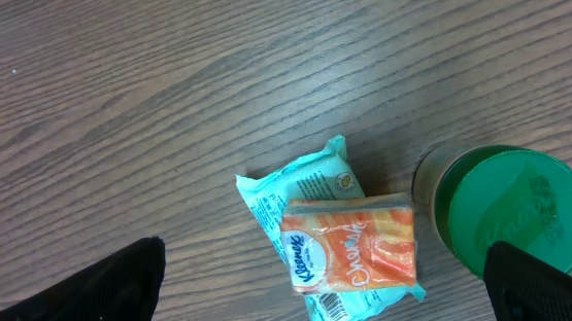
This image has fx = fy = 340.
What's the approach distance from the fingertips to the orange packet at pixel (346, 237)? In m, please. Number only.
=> 0.065
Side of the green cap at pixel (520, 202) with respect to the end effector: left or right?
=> right
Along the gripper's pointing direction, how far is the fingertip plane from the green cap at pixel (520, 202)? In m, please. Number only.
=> 0.052
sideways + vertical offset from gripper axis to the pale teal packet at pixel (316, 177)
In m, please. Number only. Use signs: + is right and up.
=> (-0.007, -0.039)
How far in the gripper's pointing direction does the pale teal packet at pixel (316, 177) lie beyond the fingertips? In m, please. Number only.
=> 0.105
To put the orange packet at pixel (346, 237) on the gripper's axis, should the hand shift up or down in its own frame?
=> down
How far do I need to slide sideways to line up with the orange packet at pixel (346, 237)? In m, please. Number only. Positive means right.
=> 0.010
